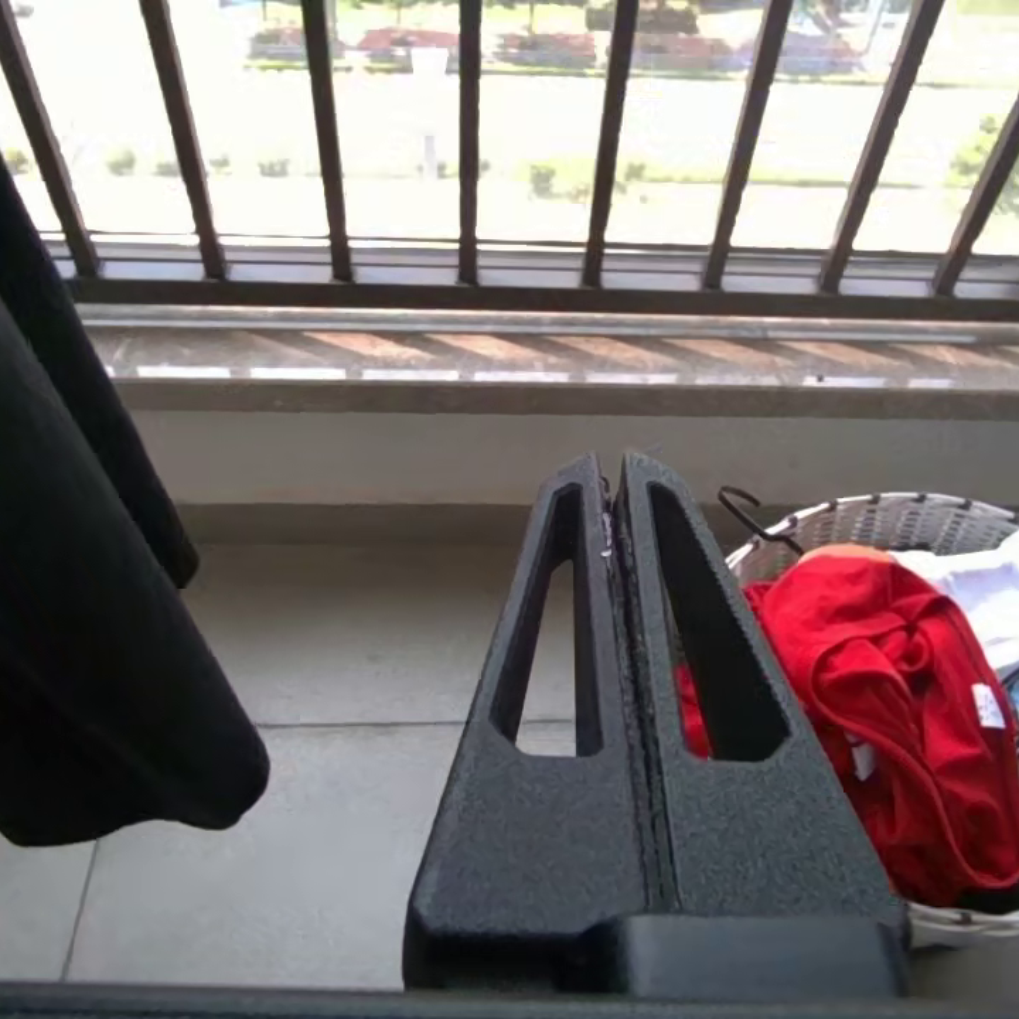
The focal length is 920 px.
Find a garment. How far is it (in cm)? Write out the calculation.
Location: (875, 646)
Edges: (828, 556), (999, 887)
Apparent size = √((999 − 828)² + (887 − 556)²) = 373 px
Physical size ≈ 23.3 cm
Distance = focal length × physical size / apparent size = 920 × 23.3 / 373 = 57.5 cm
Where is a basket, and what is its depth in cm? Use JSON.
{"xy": [900, 521], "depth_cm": 79.2}
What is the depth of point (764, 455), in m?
1.03
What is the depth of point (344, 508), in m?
1.07
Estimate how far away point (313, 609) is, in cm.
105.7
